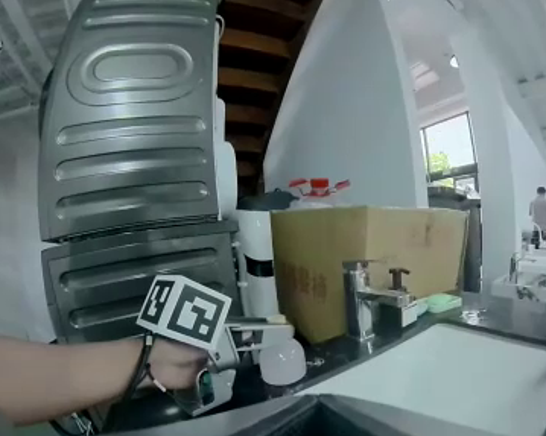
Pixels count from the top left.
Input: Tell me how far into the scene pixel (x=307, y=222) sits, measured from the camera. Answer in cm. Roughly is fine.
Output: 69 centimetres.
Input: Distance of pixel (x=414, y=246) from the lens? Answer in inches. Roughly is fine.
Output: 21 inches.
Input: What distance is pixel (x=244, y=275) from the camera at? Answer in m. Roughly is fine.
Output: 0.69 metres.
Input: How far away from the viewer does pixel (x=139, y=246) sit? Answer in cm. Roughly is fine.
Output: 56 centimetres.
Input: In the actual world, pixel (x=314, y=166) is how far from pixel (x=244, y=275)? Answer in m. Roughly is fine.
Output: 1.18 metres.
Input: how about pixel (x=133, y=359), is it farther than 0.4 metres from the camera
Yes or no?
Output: No.
